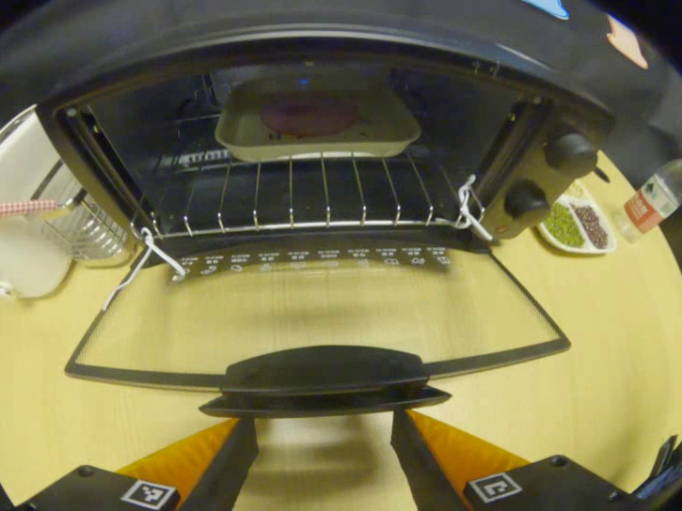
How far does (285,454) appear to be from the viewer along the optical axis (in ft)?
0.486

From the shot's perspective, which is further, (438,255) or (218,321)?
(438,255)

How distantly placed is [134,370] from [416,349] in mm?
206

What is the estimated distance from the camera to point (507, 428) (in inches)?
6.29

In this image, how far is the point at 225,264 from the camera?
0.223 m

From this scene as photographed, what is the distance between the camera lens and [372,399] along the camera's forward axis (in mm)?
106

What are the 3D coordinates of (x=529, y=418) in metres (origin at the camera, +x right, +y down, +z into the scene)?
(0.149, 0.133, 0.163)

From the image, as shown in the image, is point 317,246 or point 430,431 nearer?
point 430,431

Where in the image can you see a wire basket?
(84, 226)

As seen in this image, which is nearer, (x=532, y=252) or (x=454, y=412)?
(x=454, y=412)

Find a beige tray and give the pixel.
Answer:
[361, 142]

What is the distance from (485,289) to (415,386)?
0.148m

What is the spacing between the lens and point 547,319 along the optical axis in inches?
8.28

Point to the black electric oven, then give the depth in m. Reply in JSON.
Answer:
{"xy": [542, 177], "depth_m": 0.169}

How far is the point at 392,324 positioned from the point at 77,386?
26.6 centimetres

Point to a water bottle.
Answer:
(657, 192)

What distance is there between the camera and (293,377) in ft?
0.336

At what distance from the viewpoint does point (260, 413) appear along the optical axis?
0.326 ft

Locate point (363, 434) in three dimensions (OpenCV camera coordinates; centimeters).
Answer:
(1.7, 12.7, 15.9)

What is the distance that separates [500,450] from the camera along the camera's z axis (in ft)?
0.264

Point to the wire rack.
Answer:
(295, 199)

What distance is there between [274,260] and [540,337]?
9.05 inches

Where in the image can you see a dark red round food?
[308, 115]
